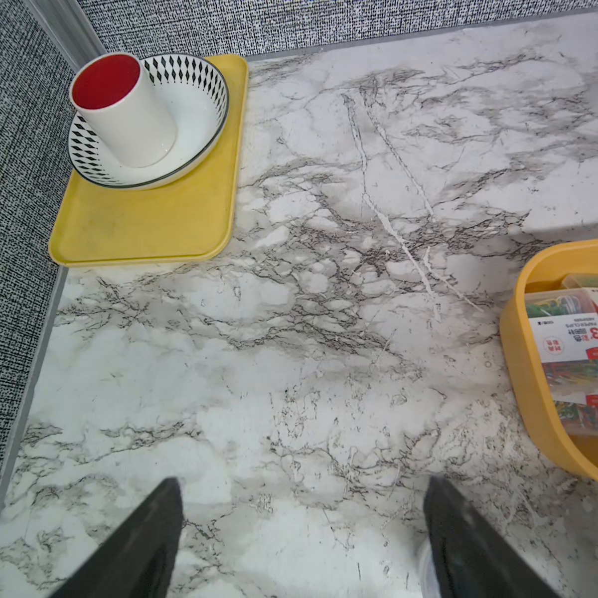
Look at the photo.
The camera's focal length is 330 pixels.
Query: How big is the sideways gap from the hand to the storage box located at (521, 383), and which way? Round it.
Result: It comes to 17 centimetres to the right.
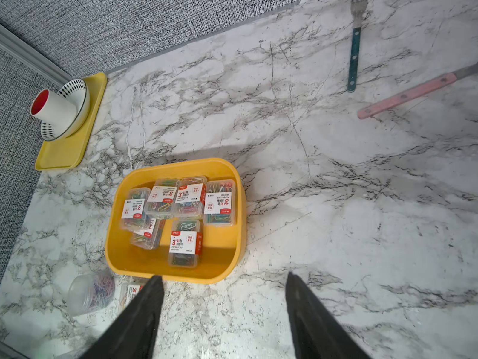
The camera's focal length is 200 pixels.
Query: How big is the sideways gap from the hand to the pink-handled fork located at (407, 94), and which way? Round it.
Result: It comes to 26 centimetres to the right.
